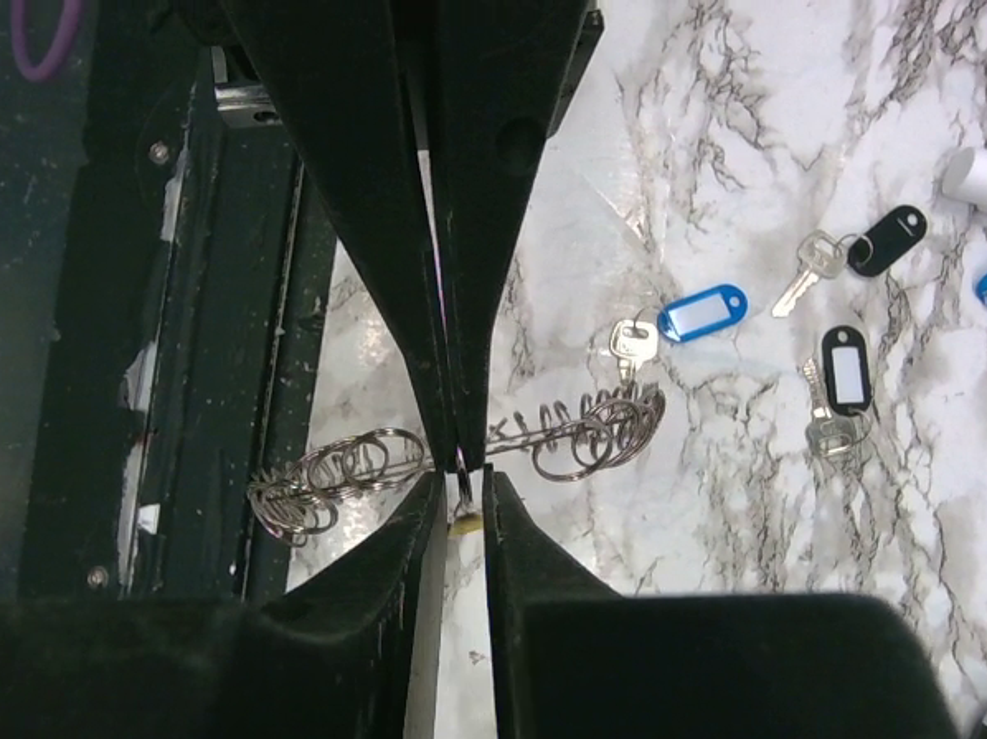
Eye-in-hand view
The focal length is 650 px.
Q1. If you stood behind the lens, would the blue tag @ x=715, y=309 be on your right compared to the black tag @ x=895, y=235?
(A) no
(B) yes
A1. (A)

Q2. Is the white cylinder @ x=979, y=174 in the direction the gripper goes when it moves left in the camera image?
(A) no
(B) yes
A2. (A)

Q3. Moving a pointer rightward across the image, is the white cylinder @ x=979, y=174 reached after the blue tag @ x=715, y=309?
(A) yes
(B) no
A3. (A)

